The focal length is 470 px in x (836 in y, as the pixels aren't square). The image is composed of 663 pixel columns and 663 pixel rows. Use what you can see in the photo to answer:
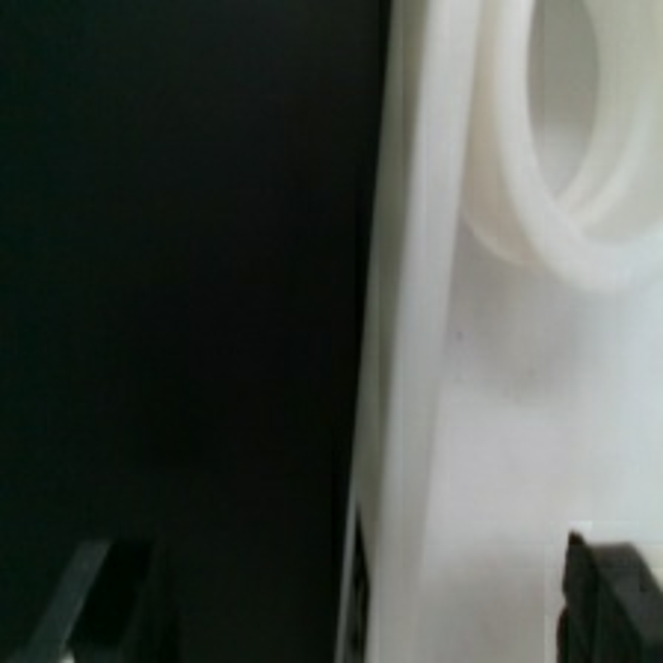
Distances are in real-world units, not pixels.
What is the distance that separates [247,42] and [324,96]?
1.5cm

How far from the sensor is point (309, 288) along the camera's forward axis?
90mm

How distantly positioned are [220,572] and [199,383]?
0.074 feet

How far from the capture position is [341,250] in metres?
0.090

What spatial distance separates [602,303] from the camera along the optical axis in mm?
92

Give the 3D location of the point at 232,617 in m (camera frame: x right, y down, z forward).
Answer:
(-0.021, 0.034, 0.096)

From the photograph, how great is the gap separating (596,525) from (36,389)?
0.369 ft

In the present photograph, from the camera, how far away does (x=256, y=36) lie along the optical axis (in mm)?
85

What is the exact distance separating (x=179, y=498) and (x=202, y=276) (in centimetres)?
2.6

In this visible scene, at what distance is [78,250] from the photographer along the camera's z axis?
0.088 metres

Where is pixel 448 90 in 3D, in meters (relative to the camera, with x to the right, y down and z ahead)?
(0.015, -0.017, 0.061)

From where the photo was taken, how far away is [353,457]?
0.094m

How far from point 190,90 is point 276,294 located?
26mm

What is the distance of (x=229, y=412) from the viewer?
0.301 feet

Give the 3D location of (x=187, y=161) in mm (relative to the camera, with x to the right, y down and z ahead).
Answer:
(-27, -17, 87)

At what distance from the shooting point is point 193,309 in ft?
0.294

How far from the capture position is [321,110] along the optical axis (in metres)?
0.087
